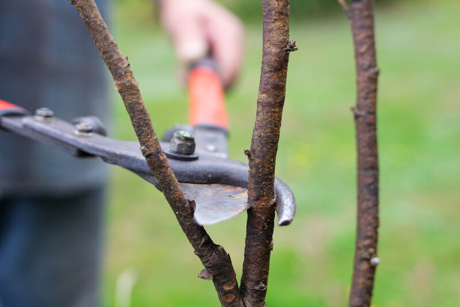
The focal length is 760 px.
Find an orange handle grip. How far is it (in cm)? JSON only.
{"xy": [206, 98], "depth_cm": 86.5}
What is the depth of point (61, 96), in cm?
96.7
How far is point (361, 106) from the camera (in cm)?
63.7
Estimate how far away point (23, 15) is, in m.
0.918
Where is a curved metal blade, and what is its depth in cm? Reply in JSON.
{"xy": [216, 202], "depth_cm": 55.8}
